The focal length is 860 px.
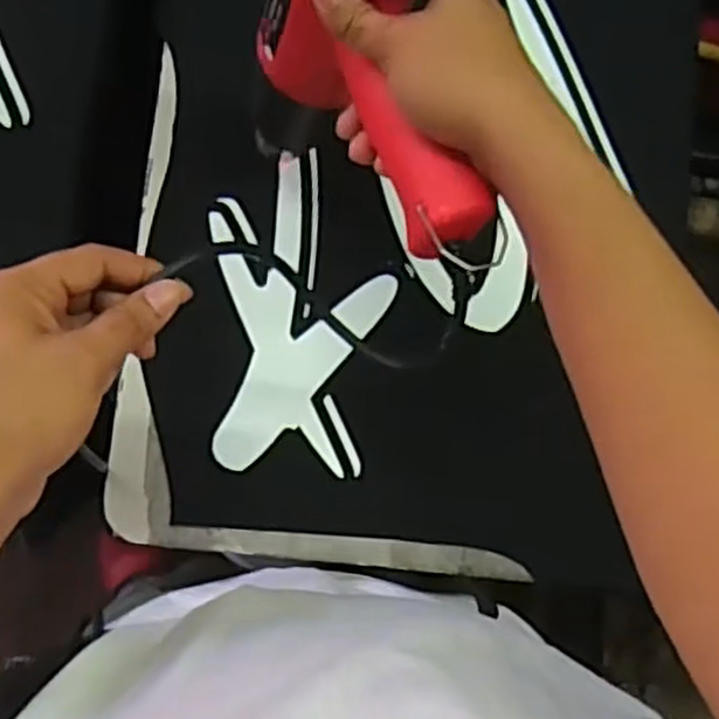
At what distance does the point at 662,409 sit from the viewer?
0.332 meters

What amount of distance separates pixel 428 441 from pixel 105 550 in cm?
81.0

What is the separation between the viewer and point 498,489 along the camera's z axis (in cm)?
61.4

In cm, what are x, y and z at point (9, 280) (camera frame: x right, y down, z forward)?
(-14.4, -3.2, 35.5)

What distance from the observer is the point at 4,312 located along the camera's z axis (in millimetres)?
346

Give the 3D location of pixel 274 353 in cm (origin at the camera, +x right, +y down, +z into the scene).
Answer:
(-6.0, -0.3, 61.0)

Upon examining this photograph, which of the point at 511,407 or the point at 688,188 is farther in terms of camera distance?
the point at 688,188

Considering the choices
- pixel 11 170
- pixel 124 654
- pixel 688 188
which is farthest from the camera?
pixel 688 188

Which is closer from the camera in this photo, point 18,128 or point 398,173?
point 398,173

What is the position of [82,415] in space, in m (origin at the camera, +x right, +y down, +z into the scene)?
(-0.115, 0.024, 0.353)

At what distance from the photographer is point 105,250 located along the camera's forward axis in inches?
15.15

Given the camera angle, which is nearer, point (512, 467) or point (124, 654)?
point (124, 654)

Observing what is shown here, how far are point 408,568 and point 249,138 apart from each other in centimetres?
32.7

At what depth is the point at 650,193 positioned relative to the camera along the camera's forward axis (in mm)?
700

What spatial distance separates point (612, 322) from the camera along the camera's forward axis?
346mm

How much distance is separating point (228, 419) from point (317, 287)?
0.373 feet

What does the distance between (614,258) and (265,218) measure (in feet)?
1.082

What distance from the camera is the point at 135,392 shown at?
1.931ft

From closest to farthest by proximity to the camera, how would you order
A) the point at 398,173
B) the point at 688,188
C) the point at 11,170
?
the point at 398,173, the point at 11,170, the point at 688,188

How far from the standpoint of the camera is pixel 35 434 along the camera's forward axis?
33.7 centimetres

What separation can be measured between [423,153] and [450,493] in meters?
0.289

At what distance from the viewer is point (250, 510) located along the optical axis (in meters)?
0.601

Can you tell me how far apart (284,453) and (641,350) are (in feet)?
1.052
